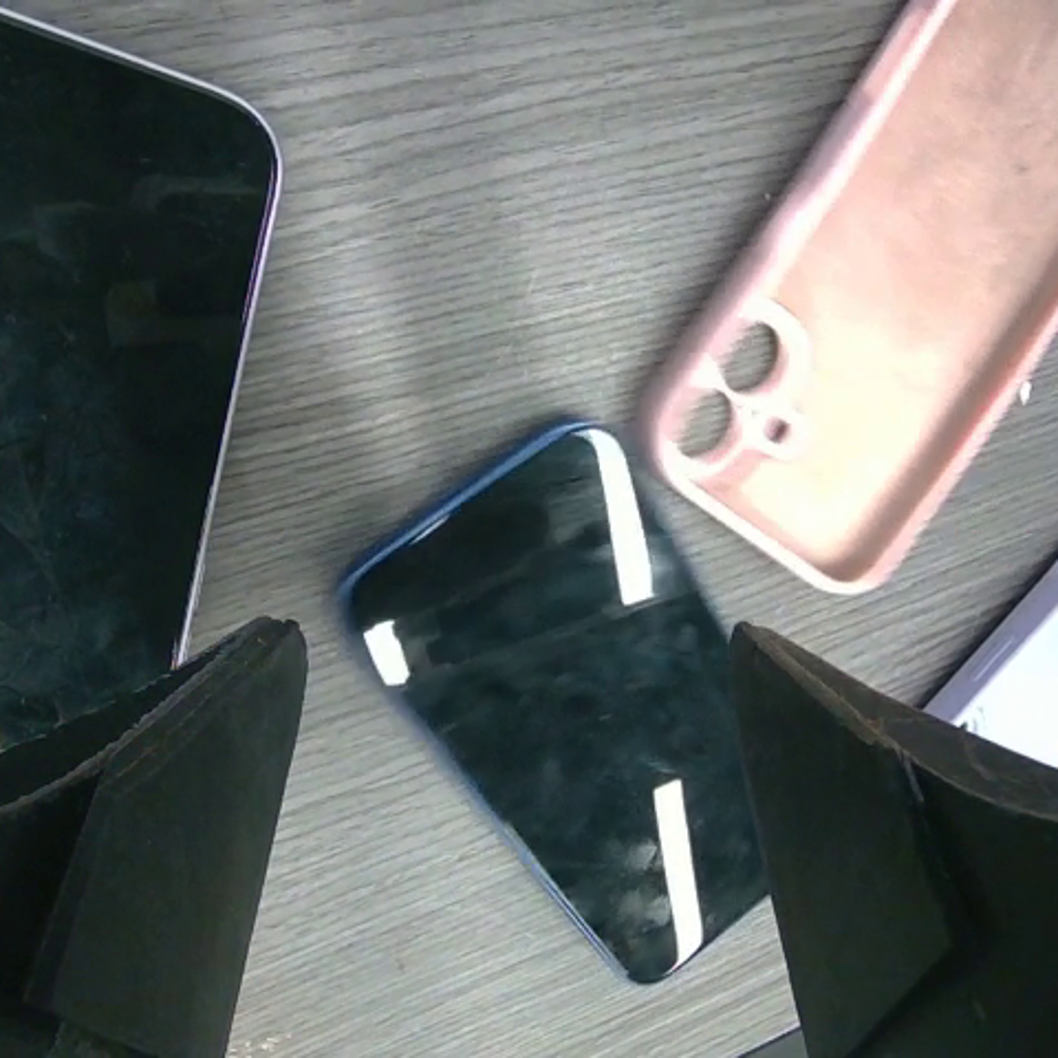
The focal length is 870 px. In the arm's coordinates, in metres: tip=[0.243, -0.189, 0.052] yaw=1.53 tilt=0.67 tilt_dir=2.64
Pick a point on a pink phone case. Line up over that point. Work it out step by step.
Pink phone case: at (964, 192)
Going straight down, the gripper lands at: (461, 579)
Gap right in the image ≈ 0.122 m
Gap up in the image ≈ 0.079 m
Image right, in the arm's axes = (cos(yaw), sin(yaw)) = (cos(1.53), sin(1.53)) = (0.041, 0.999)
Image up, in the arm's axes = (-sin(yaw), cos(yaw)) = (-0.999, 0.041)
Move = gap right × image right + gap up × image up = 0.122 × (0.041, 0.999) + 0.079 × (-0.999, 0.041) = (-0.074, 0.125) m
Target = tip + move = (0.243, -0.189) + (-0.074, 0.125) = (0.169, -0.064) m
Length of the move = √((-0.074)² + 0.125²) = 0.145 m
Lined up already (within 0.02 m)? 0.145 ≥ 0.02, so no
